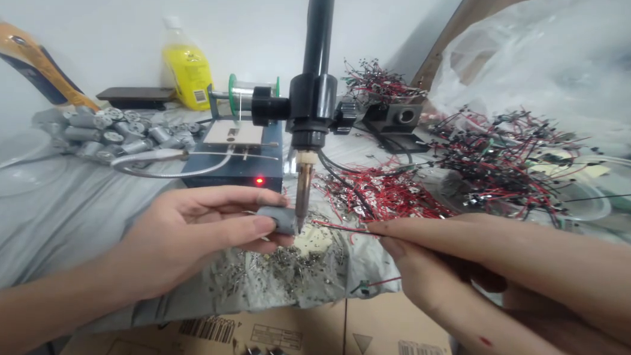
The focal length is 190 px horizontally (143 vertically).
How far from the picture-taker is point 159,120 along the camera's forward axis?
1.132 feet

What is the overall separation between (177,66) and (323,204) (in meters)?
0.439

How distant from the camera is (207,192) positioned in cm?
12.4

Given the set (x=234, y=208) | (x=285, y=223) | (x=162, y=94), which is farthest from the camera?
(x=162, y=94)

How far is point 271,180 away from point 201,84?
1.231ft

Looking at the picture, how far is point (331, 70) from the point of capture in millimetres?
498

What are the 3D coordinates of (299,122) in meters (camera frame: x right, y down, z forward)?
(-0.009, -0.041, 0.107)

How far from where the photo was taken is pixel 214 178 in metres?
0.192

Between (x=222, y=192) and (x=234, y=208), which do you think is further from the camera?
(x=234, y=208)

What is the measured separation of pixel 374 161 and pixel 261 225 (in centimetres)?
28.8

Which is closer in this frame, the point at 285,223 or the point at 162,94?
the point at 285,223

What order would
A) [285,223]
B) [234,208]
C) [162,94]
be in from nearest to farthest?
[285,223], [234,208], [162,94]

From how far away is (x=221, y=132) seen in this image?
0.210 meters

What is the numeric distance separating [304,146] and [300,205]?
1.87 inches

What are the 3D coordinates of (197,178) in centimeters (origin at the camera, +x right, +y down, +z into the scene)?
(-13.1, 0.2, 19.1)

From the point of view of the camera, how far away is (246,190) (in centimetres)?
13.1

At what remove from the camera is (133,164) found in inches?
9.63

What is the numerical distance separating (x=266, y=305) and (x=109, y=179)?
30.6cm

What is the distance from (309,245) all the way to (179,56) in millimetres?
491

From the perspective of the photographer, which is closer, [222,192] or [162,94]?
[222,192]

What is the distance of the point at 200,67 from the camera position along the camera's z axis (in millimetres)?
354

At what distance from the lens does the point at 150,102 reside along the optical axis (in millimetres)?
390

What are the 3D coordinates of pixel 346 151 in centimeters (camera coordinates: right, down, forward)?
(5.5, -6.3, 37.3)
